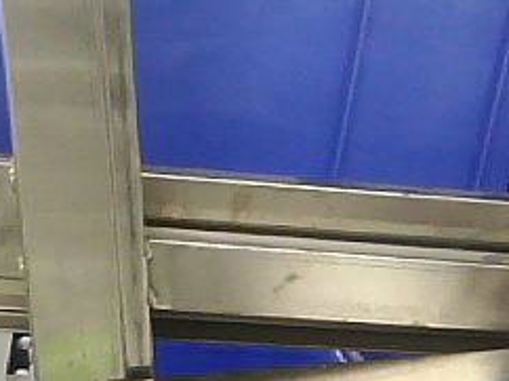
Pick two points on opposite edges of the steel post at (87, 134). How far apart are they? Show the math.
Real size ~ 5.9 cm
Edges: (13, 142), (138, 129)
Apparent size = sqrt((138 - 13)**2 + (142 - 129)**2) = 126 px
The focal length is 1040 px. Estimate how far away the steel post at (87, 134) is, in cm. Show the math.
Distance = focal length * real size / apparent size = 1040 * 5.9 / 126 = 48.7 cm
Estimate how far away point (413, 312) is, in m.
0.549
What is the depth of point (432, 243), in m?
0.567
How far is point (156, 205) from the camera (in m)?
0.550
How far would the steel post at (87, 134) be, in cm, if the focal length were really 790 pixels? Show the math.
Distance = focal length * real size / apparent size = 790 * 5.9 / 126 = 37.0 cm
